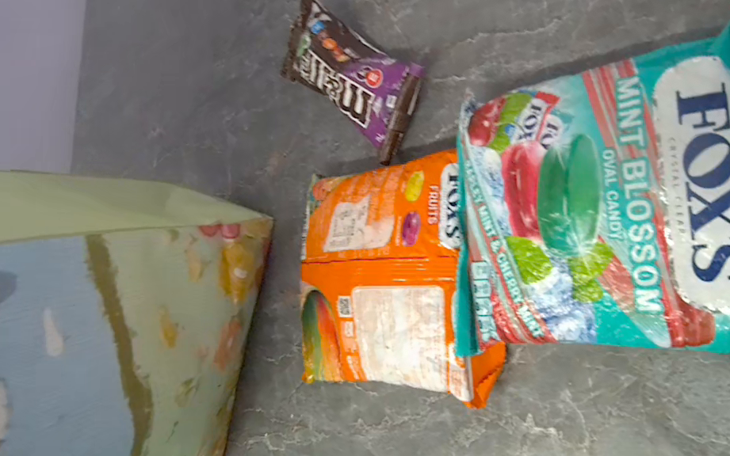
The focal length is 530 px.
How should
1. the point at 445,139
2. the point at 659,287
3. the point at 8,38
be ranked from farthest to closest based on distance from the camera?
the point at 8,38
the point at 445,139
the point at 659,287

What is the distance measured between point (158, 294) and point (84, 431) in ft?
0.24

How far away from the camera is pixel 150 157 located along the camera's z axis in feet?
1.93

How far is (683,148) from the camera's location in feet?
0.64

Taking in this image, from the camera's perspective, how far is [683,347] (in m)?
0.20

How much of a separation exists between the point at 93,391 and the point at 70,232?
0.259 feet

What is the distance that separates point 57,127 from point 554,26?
0.69 metres

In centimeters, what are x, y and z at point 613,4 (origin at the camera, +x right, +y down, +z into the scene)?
(12.7, -10.7, 25.0)

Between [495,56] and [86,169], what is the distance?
558 mm

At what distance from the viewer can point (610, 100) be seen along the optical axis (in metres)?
0.22

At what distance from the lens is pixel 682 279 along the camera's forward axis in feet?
0.65

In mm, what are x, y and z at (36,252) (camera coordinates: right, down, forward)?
(-150, 10, 289)

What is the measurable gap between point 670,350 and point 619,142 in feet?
0.30

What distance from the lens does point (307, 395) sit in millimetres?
392

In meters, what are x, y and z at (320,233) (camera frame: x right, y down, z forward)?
(-0.024, 0.002, 0.343)

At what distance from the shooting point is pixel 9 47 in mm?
738

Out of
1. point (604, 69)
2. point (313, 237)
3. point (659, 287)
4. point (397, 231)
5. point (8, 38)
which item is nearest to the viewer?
point (659, 287)

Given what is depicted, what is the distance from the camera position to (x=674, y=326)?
20.0 centimetres

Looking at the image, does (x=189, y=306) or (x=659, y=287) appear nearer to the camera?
(x=659, y=287)

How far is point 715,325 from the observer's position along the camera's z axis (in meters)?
0.19

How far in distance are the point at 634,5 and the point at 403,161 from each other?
0.523 ft

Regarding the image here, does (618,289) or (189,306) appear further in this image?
(189,306)

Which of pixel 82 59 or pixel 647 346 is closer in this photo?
pixel 647 346
